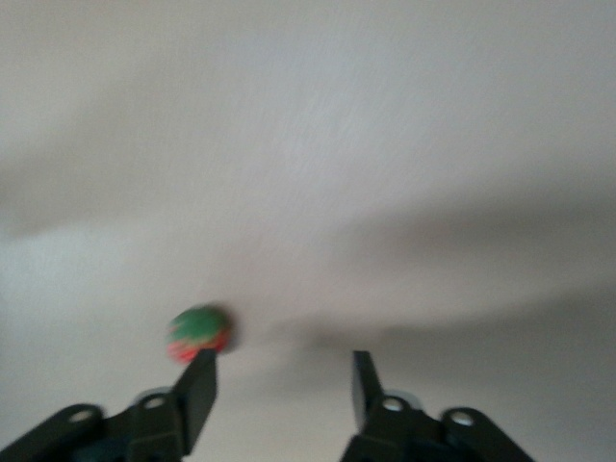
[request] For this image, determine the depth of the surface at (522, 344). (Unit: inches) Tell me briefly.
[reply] The surface at (522, 344) sits 6.8 inches from the camera.
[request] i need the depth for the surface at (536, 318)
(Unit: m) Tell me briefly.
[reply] The surface at (536, 318) appears at a camera distance of 0.169 meters.
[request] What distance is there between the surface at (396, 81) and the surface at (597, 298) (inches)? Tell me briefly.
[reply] A string stretched from the surface at (396, 81) to the surface at (597, 298) would measure 5.1 inches.
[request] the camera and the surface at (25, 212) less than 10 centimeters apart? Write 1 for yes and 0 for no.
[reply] 0
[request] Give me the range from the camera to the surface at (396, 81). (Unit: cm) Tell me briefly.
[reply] In camera coordinates, the surface at (396, 81) has a depth of 17.1 centimeters.
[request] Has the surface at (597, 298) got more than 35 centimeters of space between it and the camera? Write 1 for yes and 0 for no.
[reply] 0
